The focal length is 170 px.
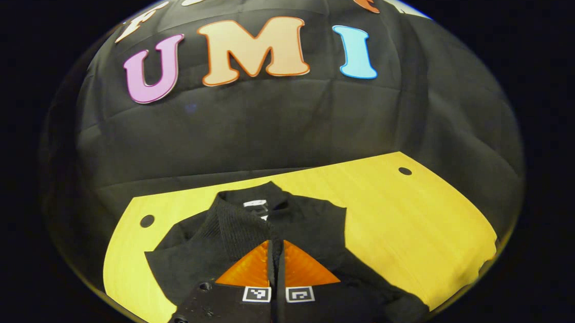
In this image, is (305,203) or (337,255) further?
(305,203)

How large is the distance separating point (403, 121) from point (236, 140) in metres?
0.676

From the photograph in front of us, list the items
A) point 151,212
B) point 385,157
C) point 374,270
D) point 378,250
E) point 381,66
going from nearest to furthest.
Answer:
1. point 374,270
2. point 378,250
3. point 151,212
4. point 381,66
5. point 385,157

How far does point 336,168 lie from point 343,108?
24.9 cm

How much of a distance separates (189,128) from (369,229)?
633mm

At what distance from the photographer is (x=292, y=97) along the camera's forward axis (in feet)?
1.663

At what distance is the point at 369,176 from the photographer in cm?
47.0

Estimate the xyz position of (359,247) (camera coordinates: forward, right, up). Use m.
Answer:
(0.250, 0.142, -0.184)

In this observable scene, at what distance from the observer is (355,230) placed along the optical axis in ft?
0.957

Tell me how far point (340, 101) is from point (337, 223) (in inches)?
17.83

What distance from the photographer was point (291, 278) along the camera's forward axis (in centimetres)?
7.5

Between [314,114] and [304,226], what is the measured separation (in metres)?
0.422

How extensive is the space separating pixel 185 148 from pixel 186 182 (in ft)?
0.527

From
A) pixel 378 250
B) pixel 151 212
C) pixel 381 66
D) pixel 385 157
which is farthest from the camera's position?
pixel 385 157

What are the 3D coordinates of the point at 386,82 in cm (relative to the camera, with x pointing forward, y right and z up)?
(46.2, 37.4, 34.2)

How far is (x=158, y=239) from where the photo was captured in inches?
9.24

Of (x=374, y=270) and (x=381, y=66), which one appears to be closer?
(x=374, y=270)

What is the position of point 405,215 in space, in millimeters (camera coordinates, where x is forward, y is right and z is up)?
(304, 295, -145)

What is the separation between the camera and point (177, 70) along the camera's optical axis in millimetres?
373

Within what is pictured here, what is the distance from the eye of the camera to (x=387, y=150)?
61.8 cm

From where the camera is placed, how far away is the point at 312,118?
1.817ft

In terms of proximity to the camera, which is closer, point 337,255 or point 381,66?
point 337,255

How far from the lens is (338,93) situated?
0.509 metres
